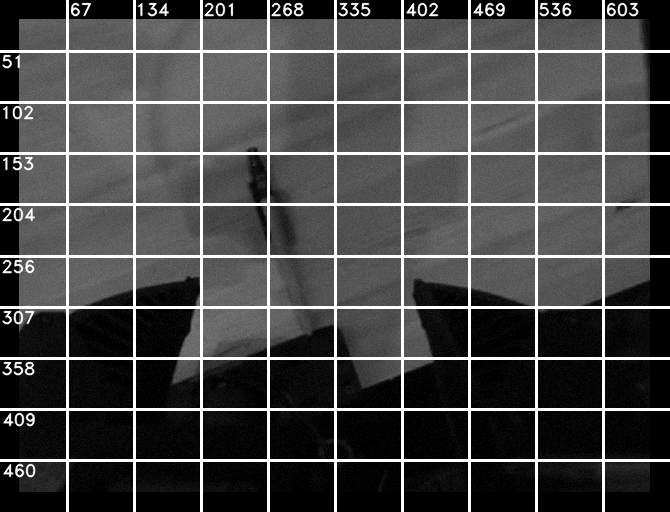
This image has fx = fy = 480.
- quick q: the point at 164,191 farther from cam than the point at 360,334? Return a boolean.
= False
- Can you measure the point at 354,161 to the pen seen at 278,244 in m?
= 0.080
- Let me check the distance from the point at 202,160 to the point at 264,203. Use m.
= 0.050
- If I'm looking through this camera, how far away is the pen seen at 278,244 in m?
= 0.341
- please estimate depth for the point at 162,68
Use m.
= 0.290
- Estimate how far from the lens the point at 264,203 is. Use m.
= 0.327
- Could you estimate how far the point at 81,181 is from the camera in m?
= 0.303
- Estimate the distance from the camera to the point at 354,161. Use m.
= 0.340
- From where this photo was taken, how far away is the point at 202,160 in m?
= 0.316
